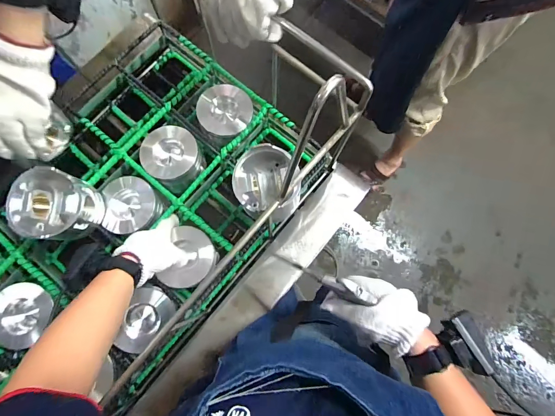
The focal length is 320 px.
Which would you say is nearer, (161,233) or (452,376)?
(452,376)

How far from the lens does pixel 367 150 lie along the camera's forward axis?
1.32 meters

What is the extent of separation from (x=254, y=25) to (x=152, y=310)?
498mm

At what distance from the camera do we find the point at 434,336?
0.39m

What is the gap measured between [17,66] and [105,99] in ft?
0.96

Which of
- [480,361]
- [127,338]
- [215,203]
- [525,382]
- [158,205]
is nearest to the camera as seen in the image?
[480,361]

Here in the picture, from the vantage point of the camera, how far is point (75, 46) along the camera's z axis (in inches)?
44.45

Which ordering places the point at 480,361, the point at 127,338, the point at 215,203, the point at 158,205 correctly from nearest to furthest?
the point at 480,361, the point at 127,338, the point at 158,205, the point at 215,203

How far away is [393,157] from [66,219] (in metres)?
1.15

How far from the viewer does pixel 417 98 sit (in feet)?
3.05

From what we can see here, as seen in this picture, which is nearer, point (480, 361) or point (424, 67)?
point (480, 361)

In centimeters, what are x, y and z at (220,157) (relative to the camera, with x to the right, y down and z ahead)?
(-10.9, -9.7, 61.0)

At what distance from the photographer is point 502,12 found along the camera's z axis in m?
0.63

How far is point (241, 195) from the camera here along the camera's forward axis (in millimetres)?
520

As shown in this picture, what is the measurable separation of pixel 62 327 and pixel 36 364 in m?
0.04

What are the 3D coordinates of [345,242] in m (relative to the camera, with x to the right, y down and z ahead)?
(0.286, 0.145, 1.334)

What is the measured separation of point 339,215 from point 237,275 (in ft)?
2.50

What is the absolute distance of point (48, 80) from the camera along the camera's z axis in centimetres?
46.1

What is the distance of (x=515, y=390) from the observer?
1.25 m

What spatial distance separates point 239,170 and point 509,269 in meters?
1.33

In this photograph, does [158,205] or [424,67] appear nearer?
[158,205]

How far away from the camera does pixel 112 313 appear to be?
1.385 feet

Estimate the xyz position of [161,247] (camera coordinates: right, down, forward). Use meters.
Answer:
(-0.194, 0.067, 0.534)
